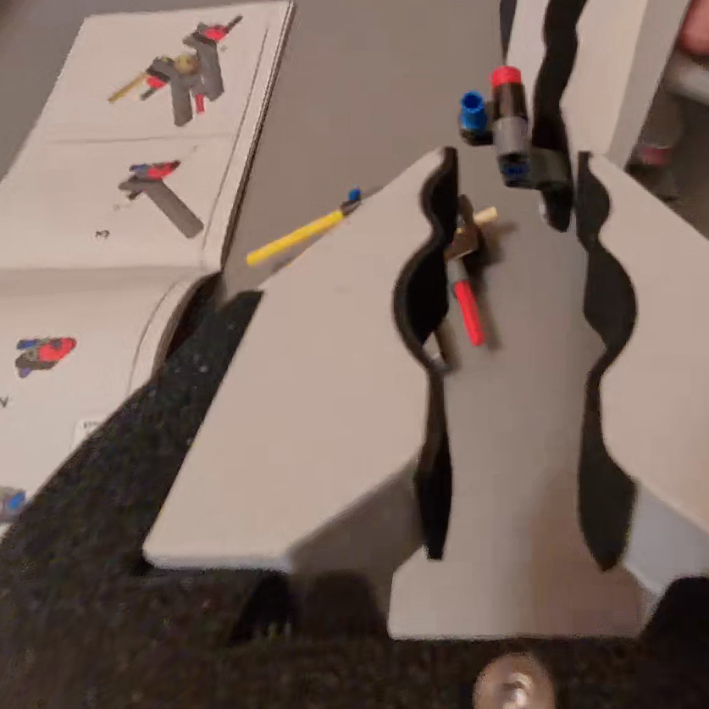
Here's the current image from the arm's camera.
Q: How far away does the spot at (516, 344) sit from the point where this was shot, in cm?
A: About 22 centimetres.
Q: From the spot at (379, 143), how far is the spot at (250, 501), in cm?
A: About 22 centimetres.
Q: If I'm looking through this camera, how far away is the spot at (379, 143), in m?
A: About 0.27 metres.
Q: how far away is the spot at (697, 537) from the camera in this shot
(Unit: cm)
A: About 6 centimetres.
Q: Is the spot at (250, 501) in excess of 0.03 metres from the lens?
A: Yep.
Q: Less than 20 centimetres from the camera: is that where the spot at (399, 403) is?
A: Yep.
